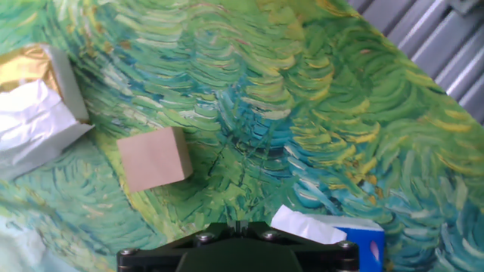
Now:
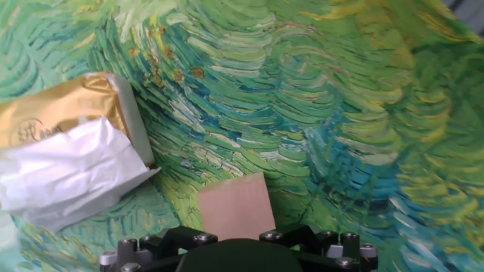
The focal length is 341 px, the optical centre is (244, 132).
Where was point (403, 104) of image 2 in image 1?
[295, 69]
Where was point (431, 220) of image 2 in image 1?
[317, 162]
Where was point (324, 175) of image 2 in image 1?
[232, 129]
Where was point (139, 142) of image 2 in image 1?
[72, 101]
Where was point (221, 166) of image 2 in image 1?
[146, 123]
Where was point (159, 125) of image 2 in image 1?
[93, 90]
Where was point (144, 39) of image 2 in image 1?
[78, 17]
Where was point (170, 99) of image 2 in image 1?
[102, 67]
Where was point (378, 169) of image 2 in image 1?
[275, 123]
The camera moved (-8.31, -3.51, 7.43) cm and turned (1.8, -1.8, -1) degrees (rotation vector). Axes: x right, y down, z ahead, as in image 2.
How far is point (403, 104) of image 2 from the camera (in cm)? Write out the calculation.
Same point in image 1: (295, 69)
Lens distortion: small
With the camera's turn undone = (295, 69) rotated by (-1.8, 1.8, 1) degrees = (307, 81)
Disparity in x = 307 - 403 = -96 px
Pixels from centre = 307 - 244 = 63 px
Depth = (focal length * move right - pixels from centre * move ahead) / disparity = (341 * (-8.31) - 63 * 7.43) / (-96) = (-2833.71 - 468.09) / (-96) = -3301.8 / (-96) = 34.4 cm
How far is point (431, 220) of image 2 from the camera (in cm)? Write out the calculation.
Same point in image 1: (317, 162)
Lens distortion: small
With the camera's turn undone = (317, 162) rotated by (-1.8, 1.8, 1) degrees = (328, 174)
Disparity in x = 328 - 431 = -103 px
Pixels from centre = 328 - 244 = 84 px
Depth = (focal length * move right - pixels from centre * move ahead) / disparity = (341 * (-8.31) - 84 * 7.43) / (-103) = (-2833.71 - 624.12) / (-103) = -3457.83 / (-103) = 33.6 cm
